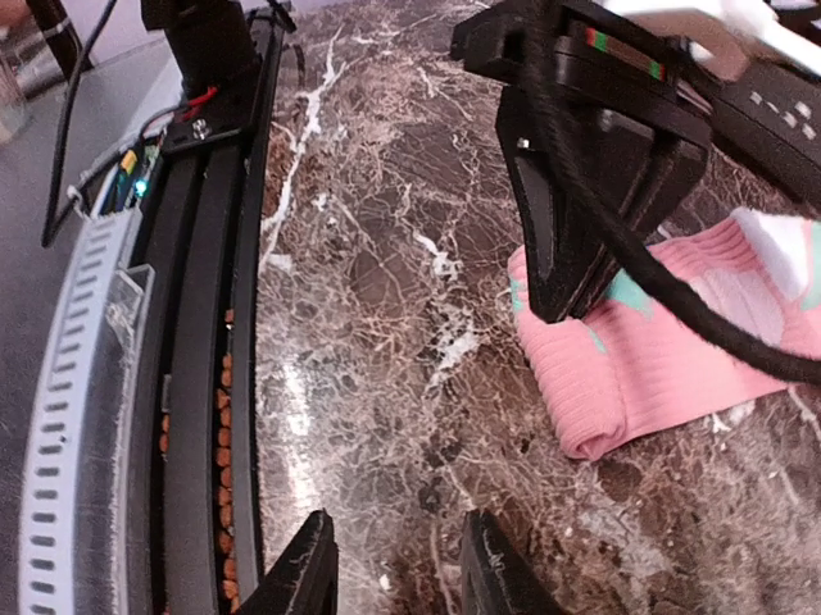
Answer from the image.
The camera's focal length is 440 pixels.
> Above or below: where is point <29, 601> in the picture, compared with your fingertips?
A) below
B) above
A)
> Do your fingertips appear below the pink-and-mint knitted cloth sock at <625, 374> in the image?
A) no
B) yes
B)
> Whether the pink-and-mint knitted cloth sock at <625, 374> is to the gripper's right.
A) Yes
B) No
A)
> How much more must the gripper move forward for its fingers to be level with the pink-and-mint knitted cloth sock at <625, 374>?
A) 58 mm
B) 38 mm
A)
